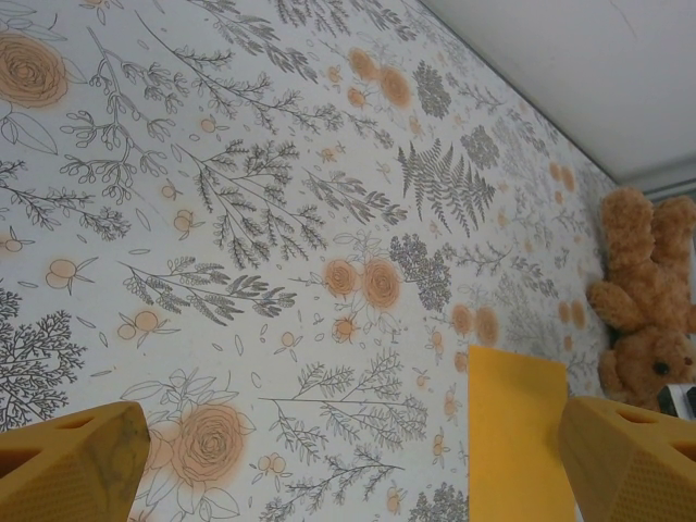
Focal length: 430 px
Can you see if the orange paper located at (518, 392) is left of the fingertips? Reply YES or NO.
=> NO
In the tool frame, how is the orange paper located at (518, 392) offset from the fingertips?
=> 17.7cm right, 24.2cm down, 27.5cm forward
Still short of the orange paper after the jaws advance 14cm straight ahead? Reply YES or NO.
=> YES
